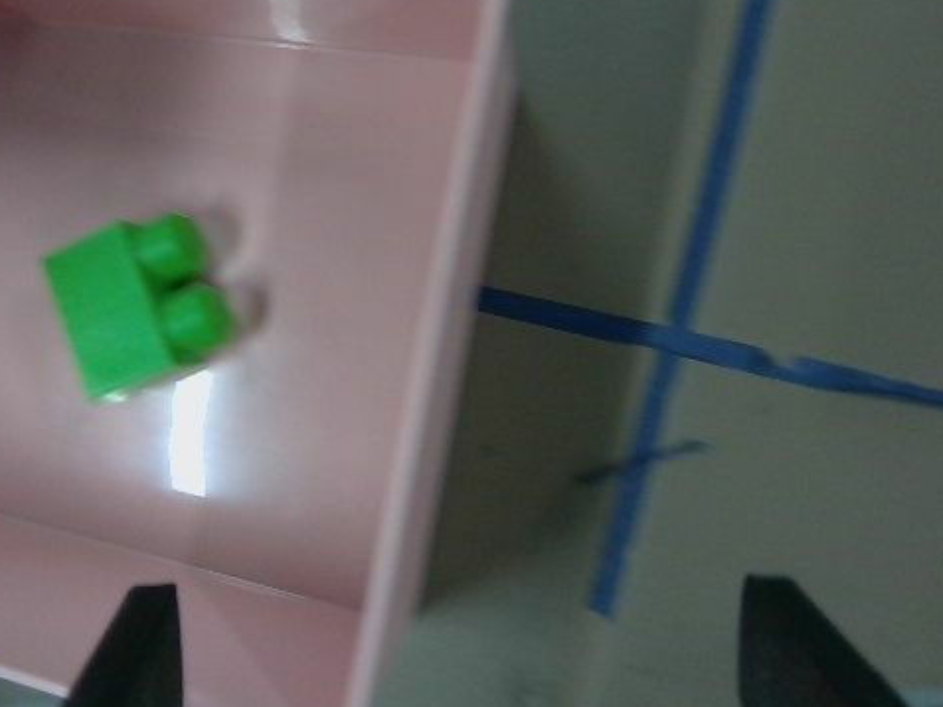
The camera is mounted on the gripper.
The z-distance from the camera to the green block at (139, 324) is 35.0 cm.
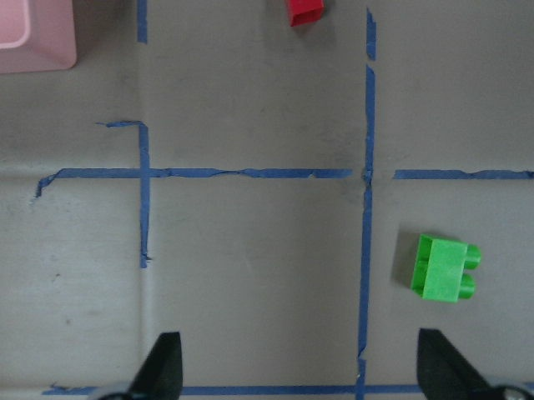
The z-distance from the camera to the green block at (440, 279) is 39.4 cm.
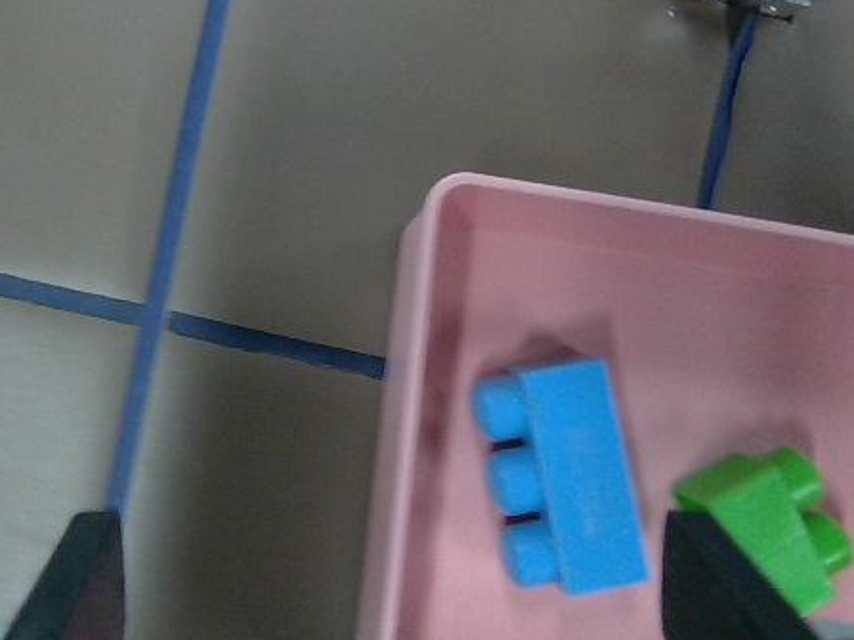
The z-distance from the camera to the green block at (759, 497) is 39.5 cm.
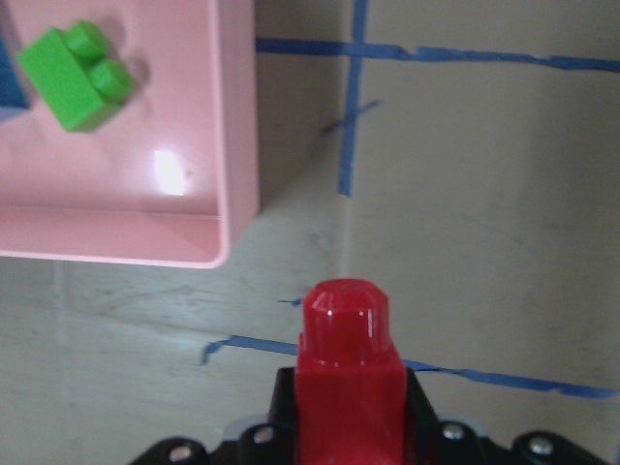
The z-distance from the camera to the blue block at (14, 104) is 36.7 cm.
